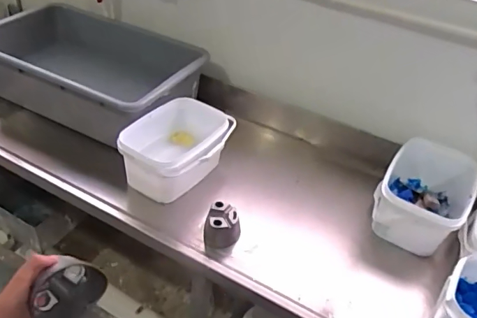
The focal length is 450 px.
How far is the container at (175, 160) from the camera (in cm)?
119.7
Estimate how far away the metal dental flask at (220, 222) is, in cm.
107.2
